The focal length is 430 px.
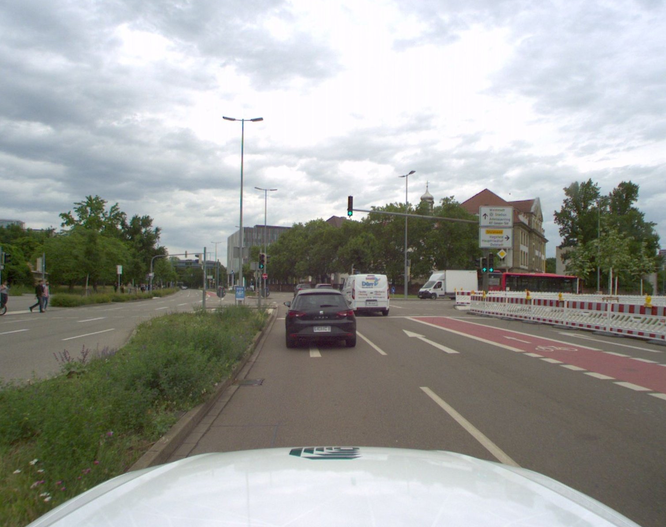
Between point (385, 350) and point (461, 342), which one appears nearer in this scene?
point (385, 350)

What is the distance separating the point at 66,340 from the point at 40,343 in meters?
0.64

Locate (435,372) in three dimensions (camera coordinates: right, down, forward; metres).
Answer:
(1.82, 1.91, 7.55)

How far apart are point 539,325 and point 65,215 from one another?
2660 inches

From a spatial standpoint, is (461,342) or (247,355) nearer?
(247,355)

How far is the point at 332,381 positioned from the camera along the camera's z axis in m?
6.92

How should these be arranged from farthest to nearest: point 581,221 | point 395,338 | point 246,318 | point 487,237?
1. point 581,221
2. point 487,237
3. point 246,318
4. point 395,338

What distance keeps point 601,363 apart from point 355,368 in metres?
4.81

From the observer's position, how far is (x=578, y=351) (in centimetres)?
970

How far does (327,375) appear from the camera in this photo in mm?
7472

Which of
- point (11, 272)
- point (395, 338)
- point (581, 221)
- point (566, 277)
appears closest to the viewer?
point (395, 338)

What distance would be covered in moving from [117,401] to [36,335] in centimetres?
1084

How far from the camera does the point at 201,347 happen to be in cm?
674

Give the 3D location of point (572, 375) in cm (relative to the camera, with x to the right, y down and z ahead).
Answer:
(404, 187, 726)

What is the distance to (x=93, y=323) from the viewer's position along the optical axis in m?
17.0

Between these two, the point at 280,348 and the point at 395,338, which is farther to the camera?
the point at 395,338

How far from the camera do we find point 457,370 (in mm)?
7757

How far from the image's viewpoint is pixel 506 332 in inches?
529

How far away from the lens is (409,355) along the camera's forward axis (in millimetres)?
9406

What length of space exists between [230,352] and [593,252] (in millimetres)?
23400

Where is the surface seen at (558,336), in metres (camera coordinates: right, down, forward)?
(6.69, 2.15, 12.78)

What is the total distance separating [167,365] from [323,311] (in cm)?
474

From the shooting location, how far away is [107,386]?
17.7ft
